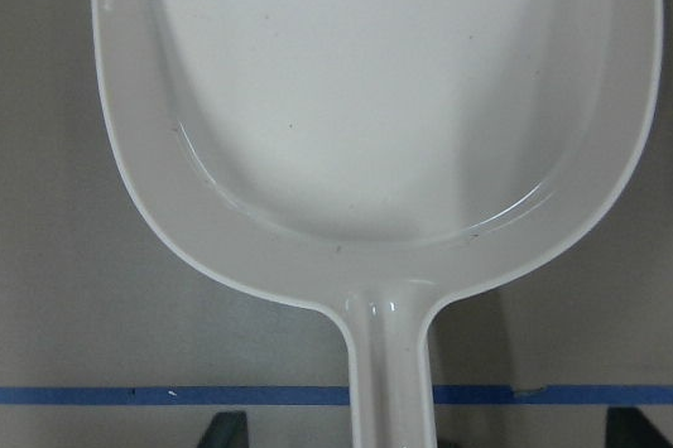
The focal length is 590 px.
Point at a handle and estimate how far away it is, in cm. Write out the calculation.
Location: (385, 327)
Endpoints: (351, 400), (431, 397)
Span in pixels = √((431 − 351)² + (400 − 397)²) = 80 px
Actual span ≈ 3.0 cm
Distance from the camera = focal length × actual span / span in pixels = 590 × 3.0 / 80 = 22.1 cm
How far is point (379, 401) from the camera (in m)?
0.21
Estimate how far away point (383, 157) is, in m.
0.27
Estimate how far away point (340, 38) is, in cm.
26.9
